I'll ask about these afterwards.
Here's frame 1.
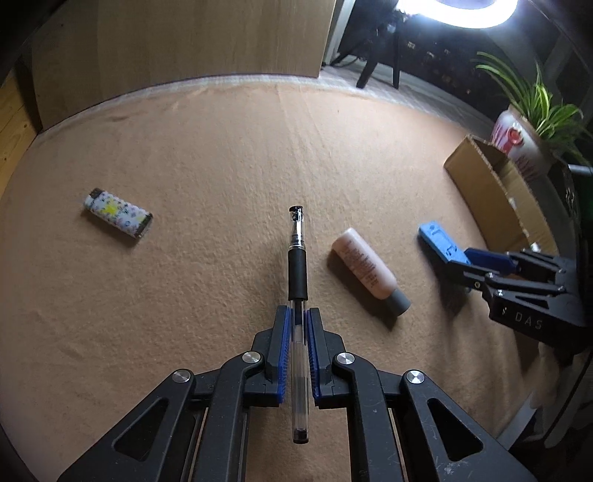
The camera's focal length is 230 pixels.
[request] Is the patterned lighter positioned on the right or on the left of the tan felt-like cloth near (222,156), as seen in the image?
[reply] left
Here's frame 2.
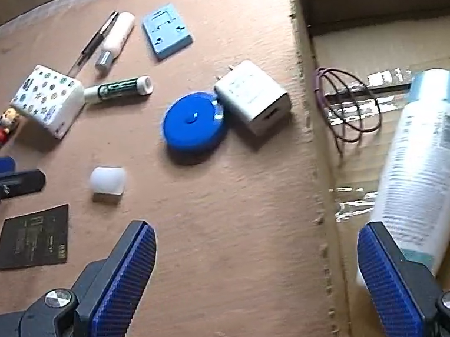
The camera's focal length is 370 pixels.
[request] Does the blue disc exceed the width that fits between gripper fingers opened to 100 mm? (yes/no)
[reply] no
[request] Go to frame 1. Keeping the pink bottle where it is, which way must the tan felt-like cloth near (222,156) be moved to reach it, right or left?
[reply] right
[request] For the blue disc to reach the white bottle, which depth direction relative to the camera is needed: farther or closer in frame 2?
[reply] closer
